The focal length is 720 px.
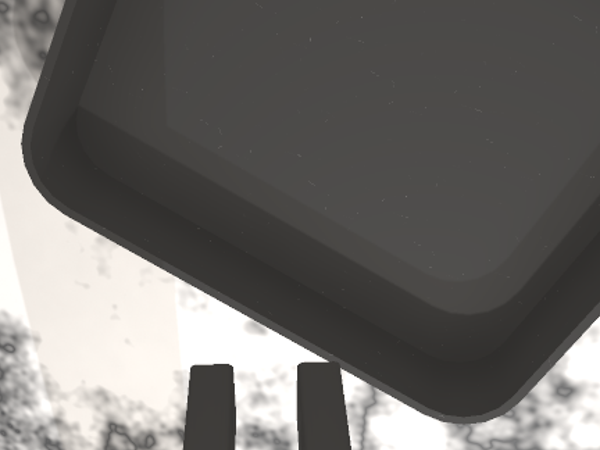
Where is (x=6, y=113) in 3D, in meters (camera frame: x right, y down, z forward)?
(-0.155, -0.059, 0.378)

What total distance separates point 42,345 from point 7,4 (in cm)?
19.8

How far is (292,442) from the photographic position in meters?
0.431

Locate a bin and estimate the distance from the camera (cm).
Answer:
[402, 120], 34.4 cm

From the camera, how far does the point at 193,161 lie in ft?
1.208

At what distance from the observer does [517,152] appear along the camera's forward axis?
341 mm

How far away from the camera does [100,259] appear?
0.403 m

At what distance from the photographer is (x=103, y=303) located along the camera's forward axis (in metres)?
0.414

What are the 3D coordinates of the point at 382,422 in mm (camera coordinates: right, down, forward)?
(48, 116, 415)

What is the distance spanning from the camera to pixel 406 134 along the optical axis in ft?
1.134

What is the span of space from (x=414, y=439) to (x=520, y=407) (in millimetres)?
63

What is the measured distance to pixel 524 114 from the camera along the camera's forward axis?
0.334 metres

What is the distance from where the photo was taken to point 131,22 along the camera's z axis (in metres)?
0.346
